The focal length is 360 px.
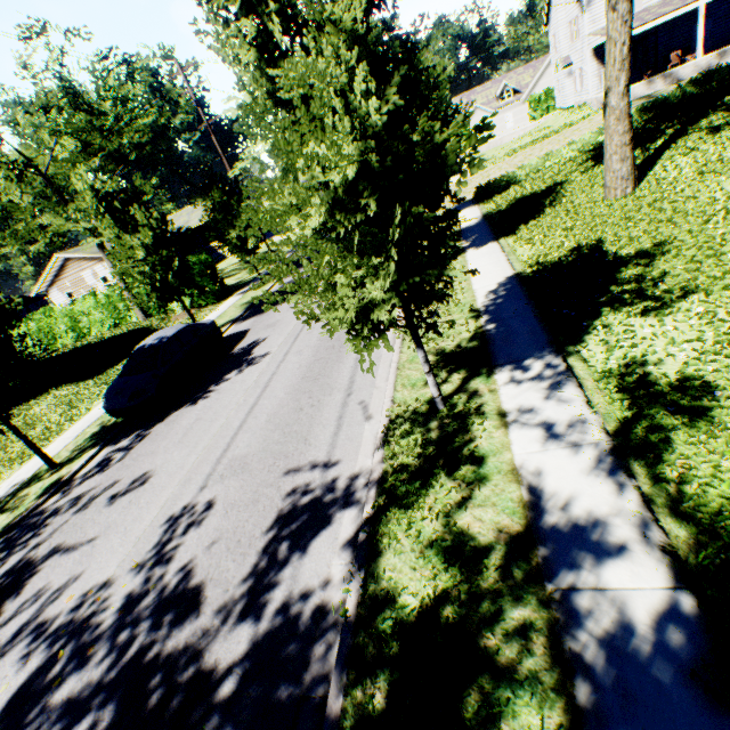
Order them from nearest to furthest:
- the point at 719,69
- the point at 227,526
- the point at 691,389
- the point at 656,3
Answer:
the point at 691,389, the point at 227,526, the point at 719,69, the point at 656,3

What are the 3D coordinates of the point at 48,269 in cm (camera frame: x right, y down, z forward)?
(-3016, -908, 3478)

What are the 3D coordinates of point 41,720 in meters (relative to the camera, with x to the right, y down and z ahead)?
(-3.84, 4.22, 4.34)

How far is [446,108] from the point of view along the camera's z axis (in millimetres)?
10961

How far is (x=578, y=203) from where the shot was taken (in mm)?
12398

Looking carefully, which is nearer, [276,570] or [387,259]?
[387,259]

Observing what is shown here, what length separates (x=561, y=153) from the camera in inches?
738

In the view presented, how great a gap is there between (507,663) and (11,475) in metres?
14.4

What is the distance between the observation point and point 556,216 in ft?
41.2

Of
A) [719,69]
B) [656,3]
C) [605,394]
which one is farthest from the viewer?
[656,3]

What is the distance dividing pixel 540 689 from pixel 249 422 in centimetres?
717

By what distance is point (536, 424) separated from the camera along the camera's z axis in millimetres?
5246

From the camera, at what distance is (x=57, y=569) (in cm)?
661

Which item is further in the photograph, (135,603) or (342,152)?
(135,603)

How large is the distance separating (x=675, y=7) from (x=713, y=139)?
906 inches

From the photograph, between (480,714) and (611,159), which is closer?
(480,714)

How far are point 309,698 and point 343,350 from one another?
753 centimetres

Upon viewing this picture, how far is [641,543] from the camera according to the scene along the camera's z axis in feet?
11.6

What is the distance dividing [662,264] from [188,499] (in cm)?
1039

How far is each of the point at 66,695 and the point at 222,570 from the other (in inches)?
83.1

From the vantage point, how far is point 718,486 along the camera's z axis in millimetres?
3658

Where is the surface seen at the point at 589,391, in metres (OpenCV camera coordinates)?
(3.29, 0.39, 5.36)

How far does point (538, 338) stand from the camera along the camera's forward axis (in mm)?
7035
